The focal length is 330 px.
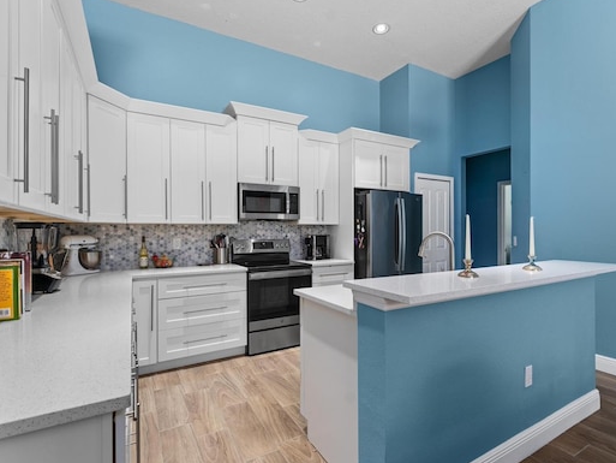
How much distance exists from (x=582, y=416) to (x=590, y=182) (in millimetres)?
2003

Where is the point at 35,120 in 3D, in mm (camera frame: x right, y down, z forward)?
(-1001, -404, 1197)

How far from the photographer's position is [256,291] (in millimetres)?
3214

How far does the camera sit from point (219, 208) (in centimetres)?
335

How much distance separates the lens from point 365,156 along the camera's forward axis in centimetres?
402

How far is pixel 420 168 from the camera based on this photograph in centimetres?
465

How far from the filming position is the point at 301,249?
13.8 ft

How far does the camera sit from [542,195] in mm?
3310

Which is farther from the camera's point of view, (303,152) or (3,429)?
(303,152)

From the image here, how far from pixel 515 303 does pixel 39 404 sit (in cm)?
201

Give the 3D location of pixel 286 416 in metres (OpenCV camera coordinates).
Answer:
(-0.15, 1.24, 2.15)

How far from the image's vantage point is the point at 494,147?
4449 mm

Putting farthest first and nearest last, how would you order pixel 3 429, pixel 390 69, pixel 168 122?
pixel 390 69
pixel 168 122
pixel 3 429

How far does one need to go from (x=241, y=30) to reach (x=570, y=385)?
14.2 ft

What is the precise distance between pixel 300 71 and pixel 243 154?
161 centimetres

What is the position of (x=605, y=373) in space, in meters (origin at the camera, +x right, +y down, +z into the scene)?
(2.62, 1.25, 2.90)

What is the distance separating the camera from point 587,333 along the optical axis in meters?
2.23

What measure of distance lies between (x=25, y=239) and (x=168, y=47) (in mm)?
2401

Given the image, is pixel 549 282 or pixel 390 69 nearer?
pixel 549 282

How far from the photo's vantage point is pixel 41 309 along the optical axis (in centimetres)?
150

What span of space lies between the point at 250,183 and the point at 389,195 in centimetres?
164

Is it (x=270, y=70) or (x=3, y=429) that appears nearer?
(x=3, y=429)

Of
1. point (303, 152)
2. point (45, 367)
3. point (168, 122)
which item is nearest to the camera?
point (45, 367)
